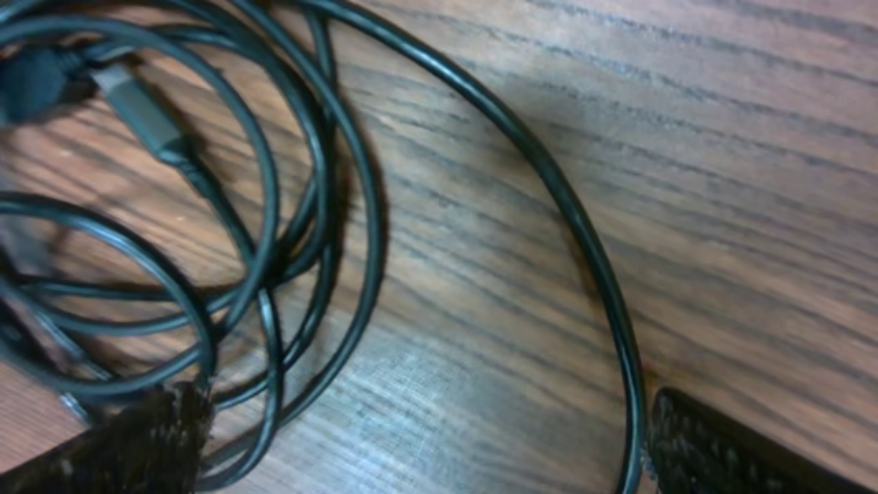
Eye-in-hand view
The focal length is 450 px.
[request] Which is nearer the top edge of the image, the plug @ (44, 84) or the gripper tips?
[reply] the plug @ (44, 84)
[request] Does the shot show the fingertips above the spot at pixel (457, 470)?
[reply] yes
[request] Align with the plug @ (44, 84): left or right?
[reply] left
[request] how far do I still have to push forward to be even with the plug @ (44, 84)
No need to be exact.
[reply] approx. 0.05m
